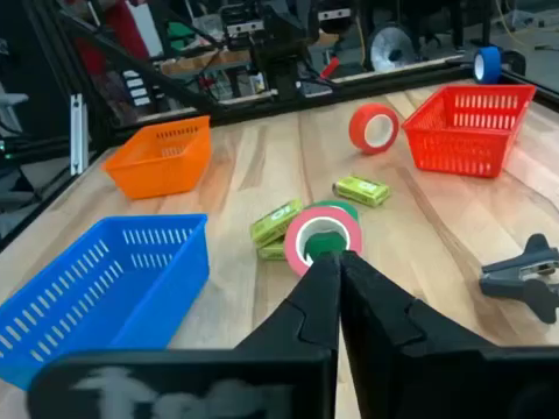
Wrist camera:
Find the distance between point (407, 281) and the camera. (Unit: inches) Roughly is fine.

It's about 12 in away.

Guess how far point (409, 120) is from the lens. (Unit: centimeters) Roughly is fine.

Roughly 42 cm from the viewpoint.

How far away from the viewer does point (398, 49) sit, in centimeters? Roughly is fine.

The depth is 324 cm.

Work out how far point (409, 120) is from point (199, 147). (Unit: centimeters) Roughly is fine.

Approximately 29 cm.

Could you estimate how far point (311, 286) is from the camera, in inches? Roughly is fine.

3 in.

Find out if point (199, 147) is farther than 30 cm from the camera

Yes.

